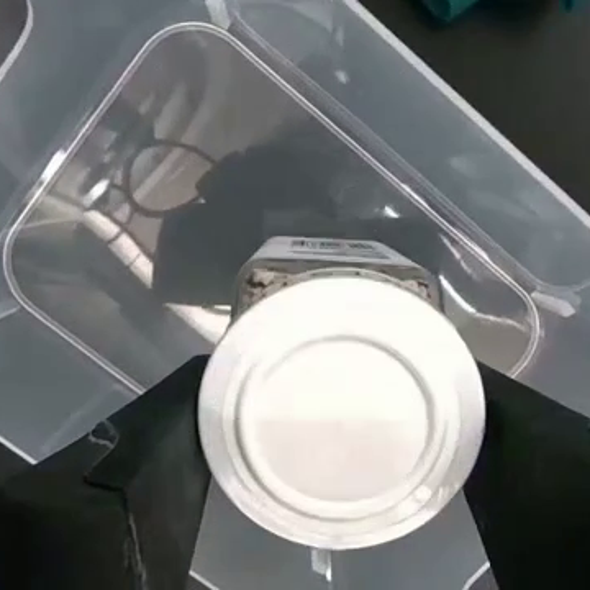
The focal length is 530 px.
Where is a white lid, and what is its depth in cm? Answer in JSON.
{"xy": [343, 408], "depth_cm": 8.2}
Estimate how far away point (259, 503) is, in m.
0.082
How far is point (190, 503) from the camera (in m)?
0.081
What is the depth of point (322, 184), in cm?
19.1
